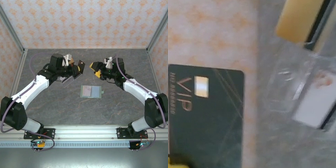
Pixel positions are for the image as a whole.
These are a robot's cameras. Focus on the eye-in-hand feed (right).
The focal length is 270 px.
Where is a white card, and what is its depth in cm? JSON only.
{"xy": [319, 104], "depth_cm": 34.5}
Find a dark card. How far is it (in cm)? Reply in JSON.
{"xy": [206, 135], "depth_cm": 15.2}
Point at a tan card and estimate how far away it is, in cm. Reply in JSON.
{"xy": [305, 1], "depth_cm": 29.4}
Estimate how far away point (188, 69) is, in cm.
15.1
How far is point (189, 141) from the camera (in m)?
0.16
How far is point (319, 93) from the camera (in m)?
0.34
